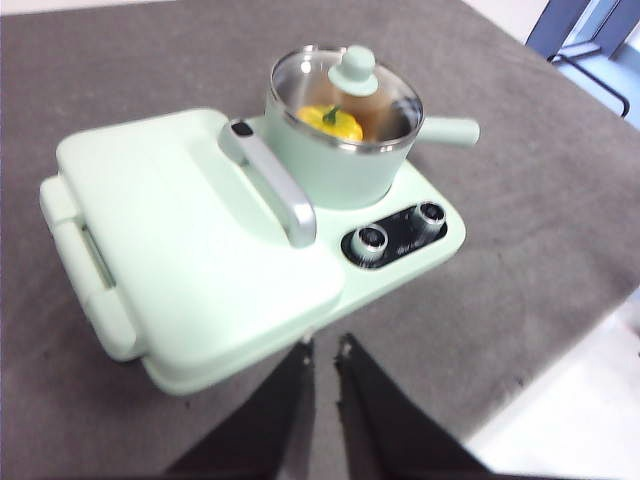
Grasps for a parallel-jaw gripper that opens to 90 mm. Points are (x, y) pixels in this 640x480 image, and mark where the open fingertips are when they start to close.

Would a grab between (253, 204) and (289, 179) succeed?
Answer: Yes

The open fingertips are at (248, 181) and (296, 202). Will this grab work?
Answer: No

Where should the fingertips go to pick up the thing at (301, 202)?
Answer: [[247, 214], [309, 188]]

